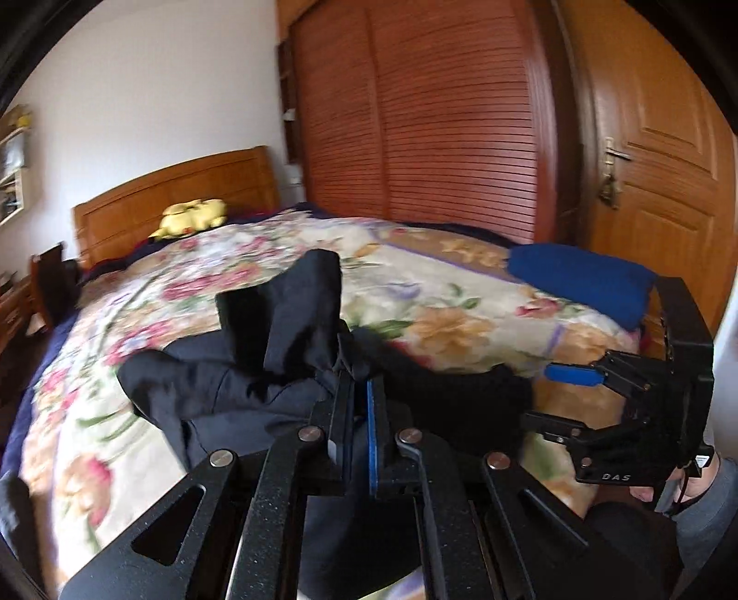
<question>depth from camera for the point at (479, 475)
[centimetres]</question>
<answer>roughly 6.4 cm</answer>
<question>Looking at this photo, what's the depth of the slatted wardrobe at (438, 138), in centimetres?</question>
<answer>roughly 84.6 cm</answer>
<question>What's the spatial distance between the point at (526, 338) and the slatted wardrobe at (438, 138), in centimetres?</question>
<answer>roughly 78.4 cm</answer>
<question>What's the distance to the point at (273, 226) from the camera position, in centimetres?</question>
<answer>roughly 137.1 cm</answer>
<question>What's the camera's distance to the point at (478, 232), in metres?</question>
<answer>roughly 0.790 m</answer>
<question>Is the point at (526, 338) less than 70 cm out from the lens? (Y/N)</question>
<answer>Y</answer>
